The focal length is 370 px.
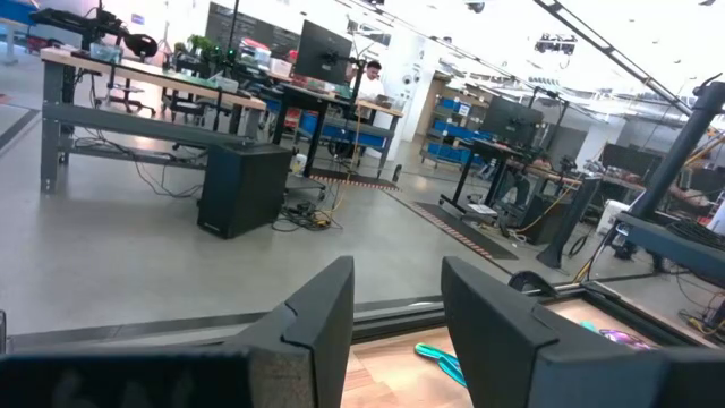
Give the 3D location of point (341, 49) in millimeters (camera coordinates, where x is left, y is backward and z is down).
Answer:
(213, -3228, -1396)

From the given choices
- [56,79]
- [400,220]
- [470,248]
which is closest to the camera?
[56,79]

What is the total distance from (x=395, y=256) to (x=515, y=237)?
6.070 feet

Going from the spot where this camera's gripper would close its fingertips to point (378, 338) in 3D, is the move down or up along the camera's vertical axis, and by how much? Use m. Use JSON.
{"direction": "down", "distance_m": 0.132}

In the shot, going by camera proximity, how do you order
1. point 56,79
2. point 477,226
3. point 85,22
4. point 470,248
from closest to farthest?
point 56,79, point 85,22, point 470,248, point 477,226

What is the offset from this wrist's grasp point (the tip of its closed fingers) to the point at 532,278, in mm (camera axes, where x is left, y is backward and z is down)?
(-295, -558, 110)

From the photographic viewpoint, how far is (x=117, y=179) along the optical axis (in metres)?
2.743

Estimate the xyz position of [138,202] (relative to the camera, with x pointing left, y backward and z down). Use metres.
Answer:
(1.564, -2.510, -0.036)

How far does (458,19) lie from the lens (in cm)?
529.1

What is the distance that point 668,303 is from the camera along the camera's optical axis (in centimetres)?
315.6

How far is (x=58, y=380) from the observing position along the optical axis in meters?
0.036

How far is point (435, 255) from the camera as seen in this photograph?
3052 mm

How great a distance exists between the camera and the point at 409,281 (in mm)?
2499

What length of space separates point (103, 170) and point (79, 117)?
39.53 inches

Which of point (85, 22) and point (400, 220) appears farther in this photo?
point (400, 220)

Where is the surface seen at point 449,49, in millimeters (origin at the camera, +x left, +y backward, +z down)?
(-1236, -5410, -2342)

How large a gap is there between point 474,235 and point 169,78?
121.55 inches

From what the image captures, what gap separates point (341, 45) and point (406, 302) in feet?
7.410

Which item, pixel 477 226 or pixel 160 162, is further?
pixel 477 226

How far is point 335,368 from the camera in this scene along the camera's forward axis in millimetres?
78

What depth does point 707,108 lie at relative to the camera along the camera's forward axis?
93.9 centimetres

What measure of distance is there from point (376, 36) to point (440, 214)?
2.836m

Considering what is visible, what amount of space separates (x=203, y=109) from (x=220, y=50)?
106.9 cm

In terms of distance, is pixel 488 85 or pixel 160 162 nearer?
pixel 160 162

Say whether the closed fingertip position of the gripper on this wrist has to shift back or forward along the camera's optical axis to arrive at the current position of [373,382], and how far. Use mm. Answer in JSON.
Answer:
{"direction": "forward", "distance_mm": 244}

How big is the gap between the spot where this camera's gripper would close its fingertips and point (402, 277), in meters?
2.492

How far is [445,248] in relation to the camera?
128.10 inches
